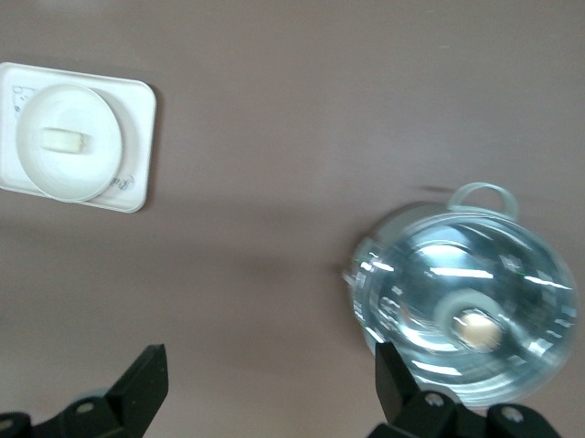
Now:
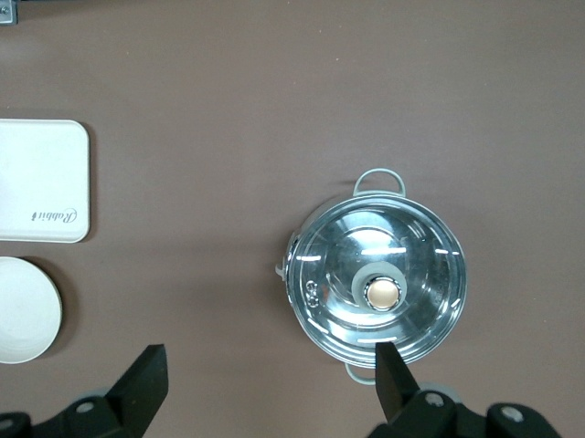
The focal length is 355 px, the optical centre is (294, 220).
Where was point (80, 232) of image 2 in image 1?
[136, 202]
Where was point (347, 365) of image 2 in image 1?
hidden
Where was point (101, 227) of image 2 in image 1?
[158, 200]
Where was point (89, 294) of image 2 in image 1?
[137, 267]
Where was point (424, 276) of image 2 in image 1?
[508, 306]
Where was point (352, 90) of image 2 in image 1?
[456, 85]
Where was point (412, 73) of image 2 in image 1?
[531, 73]
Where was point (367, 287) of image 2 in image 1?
[456, 318]
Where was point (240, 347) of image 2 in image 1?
[287, 346]
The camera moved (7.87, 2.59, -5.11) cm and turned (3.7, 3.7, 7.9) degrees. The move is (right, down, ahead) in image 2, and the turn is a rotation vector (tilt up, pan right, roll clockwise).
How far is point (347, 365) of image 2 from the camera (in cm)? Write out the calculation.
Match in image 1: hidden, so can't triangulate
Depth ≈ 50.7 cm
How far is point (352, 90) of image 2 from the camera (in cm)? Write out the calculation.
Match in image 1: (456, 85)
Lens distortion: small
With the camera's turn undone = (456, 85) rotated by (-3.7, -3.7, -7.9) degrees = (408, 95)
Disparity in x = 408 - 352 = 56 px
Pixels from centre = 408 - 294 = 114 px
Depth = (focal length × move right - pixels from centre × move ahead) / disparity = (355 × 7.87 - 114 × (-5.11)) / 56 = (2793.85 - (-582.54)) / 56 = 3376.39 / 56 = 60.3 cm
